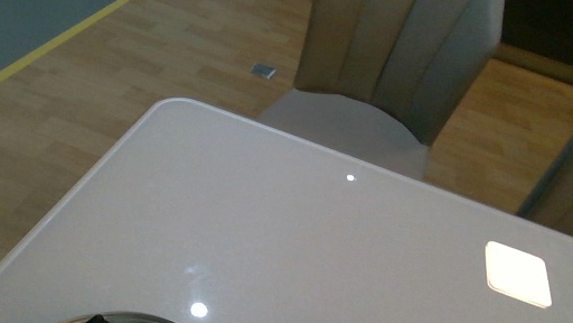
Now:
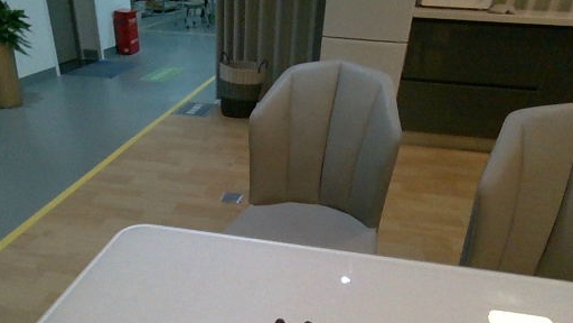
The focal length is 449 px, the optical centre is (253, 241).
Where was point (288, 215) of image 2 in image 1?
[334, 110]
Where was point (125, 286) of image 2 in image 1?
[163, 179]
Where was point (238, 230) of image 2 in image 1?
[277, 117]
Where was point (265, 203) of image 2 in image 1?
[311, 90]
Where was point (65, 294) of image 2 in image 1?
[89, 175]
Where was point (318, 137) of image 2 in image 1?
[392, 22]
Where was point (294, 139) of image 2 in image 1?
[364, 19]
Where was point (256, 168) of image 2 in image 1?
[312, 46]
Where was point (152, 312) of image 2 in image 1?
[194, 220]
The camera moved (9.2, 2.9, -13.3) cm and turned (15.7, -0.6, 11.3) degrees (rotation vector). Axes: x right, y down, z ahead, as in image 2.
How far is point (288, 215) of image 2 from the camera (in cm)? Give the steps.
Match in image 1: (334, 110)
Lens distortion: small
Corrected for the turn = (334, 110) rotated by (-15.7, 0.6, -11.3) degrees = (321, 223)
Parallax in x = 321 - 288 = 33 px
Pixels from centre = 321 - 253 = 68 px
Depth = (focal length * move right - pixels from centre * move ahead) / parallax = (449 * 9.2 - 68 * (-13.3)) / 33 = (4130.8 - (-904.4)) / 33 = 5035.2 / 33 = 152.6 cm
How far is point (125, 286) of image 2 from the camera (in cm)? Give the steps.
Match in image 1: (163, 179)
Lens distortion: small
Corrected for the turn = (163, 179) rotated by (-15.7, 0.6, -11.3) degrees = (169, 321)
Parallax in x = 169 - 125 = 44 px
Pixels from centre = 169 - 253 = -84 px
Depth = (focal length * move right - pixels from centre * move ahead) / parallax = (449 * 9.2 - (-84) * (-13.3)) / 44 = (4130.8 - 1117.2) / 44 = 3013.6 / 44 = 68.5 cm
